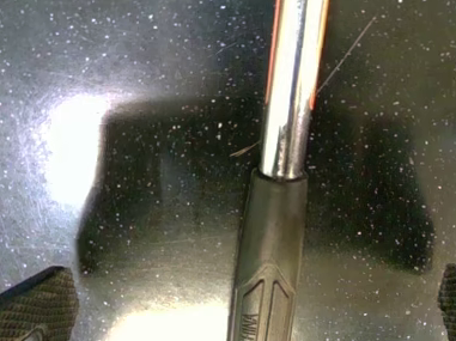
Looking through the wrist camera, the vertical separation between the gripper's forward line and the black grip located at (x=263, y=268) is 0.005 meters up.
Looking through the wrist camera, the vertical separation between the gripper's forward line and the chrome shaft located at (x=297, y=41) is 0.055 meters up.
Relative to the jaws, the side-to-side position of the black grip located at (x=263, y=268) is 0.001 meters right.
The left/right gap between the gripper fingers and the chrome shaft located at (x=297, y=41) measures 0.008 meters right.
